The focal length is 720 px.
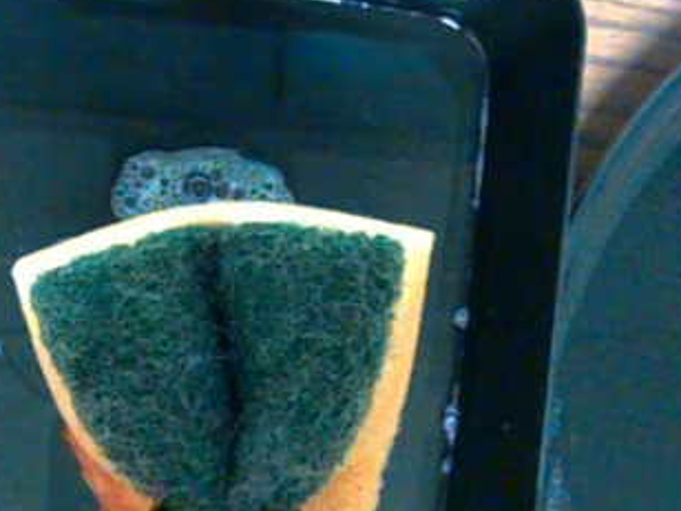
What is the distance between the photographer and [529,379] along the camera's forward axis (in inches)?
7.43

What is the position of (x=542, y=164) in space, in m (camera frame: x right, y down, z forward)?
(0.051, -0.023, 0.196)

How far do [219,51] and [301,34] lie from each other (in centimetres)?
2.5

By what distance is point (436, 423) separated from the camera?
21.3cm

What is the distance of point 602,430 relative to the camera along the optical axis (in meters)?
0.22

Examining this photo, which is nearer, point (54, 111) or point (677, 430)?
point (54, 111)

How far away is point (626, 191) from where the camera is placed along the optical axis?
0.23 meters

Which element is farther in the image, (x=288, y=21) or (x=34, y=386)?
(x=288, y=21)

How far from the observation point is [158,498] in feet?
0.26

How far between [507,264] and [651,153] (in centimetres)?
6.2

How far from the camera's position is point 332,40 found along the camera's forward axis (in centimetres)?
21.4

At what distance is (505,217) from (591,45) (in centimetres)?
7.1

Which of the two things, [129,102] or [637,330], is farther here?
[637,330]

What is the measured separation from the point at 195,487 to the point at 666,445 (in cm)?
18.9

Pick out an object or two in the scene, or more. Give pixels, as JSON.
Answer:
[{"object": "green-and-orange sponge", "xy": [222, 357]}]

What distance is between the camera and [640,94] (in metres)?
0.24

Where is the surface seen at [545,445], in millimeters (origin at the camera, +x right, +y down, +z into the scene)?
(48, 46, 181)

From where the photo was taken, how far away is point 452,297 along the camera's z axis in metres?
0.22
